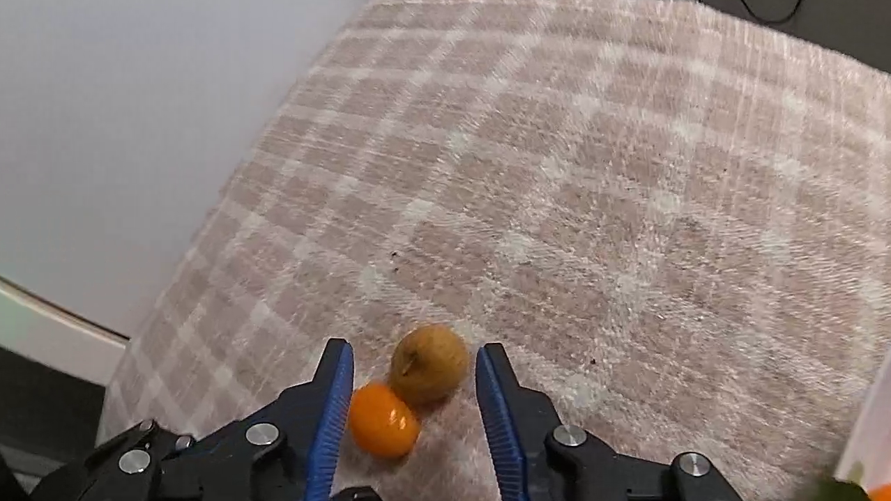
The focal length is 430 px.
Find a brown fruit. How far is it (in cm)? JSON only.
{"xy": [429, 373], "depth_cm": 13.7}
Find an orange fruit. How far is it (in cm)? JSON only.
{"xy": [381, 421], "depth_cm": 13.6}
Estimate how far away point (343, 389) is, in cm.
10.3
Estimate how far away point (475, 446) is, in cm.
13.5
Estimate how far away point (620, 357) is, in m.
0.127
